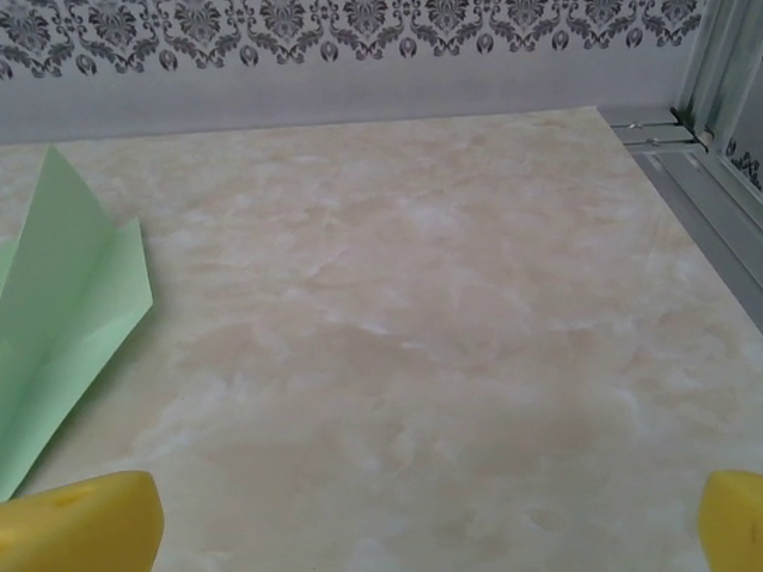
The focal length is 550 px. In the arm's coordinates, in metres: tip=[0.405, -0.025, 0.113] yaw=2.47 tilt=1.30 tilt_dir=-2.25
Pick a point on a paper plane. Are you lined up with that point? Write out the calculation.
Paper plane: at (56, 326)
Where the gripper would land if it went straight down: below the picture
Error right in the picture ~ -0.166 m
Error up in the picture ~ 0.129 m
Picture right, in the arm's axes = (cos(yaw), sin(yaw)) = (cos(2.47), sin(2.47)) = (-0.783, 0.622)
Picture up, in the arm's axes = (-sin(yaw), cos(yaw)) = (-0.622, -0.783)
Move = error right * picture right + error up * picture up = -0.166 * (-0.783, 0.622) + 0.129 * (-0.622, -0.783) = (0.050, -0.204) m
Goal = tip + move = (0.405, -0.025) + (0.050, -0.204) = (0.455, -0.229) m
Length of the move = sqrt(0.050**2 + (-0.204)**2) = 0.210 m
Lined up (within 0.02 m)? 0.210 >= 0.02, so no
